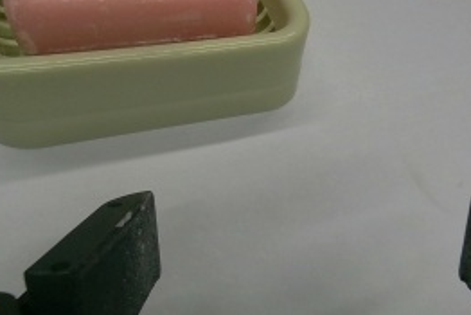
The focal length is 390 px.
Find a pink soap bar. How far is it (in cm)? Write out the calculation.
Location: (71, 13)
Edge pixels: (8, 15), (254, 15)
Span in the image = 254 - 8 = 246 px
Physical span: about 7.4 cm
Depth = focal length * physical span / span in the image = 390 * 7.4 / 246 = 11.7 cm
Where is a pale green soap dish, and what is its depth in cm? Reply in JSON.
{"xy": [47, 99], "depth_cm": 12.2}
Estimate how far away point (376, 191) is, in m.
0.151
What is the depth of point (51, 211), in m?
0.126
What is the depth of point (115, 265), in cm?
7.4
